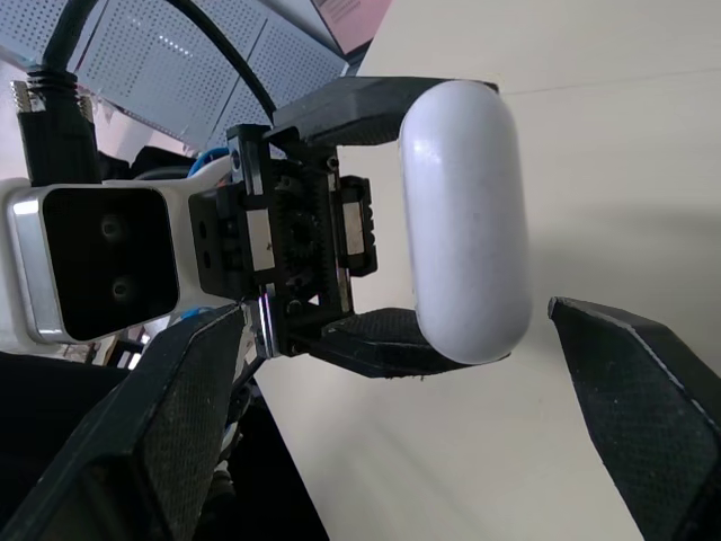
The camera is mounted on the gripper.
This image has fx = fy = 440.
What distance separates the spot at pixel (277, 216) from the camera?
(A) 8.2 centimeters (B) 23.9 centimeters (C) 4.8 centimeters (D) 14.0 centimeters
(D) 14.0 centimeters
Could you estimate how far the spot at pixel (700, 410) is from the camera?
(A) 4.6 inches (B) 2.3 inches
(B) 2.3 inches
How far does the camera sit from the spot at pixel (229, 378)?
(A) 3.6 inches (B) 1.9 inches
(A) 3.6 inches
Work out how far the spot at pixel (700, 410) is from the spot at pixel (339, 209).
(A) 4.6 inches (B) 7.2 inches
(A) 4.6 inches
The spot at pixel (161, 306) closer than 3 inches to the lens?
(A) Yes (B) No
(B) No
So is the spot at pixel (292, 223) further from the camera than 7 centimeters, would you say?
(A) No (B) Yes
(B) Yes
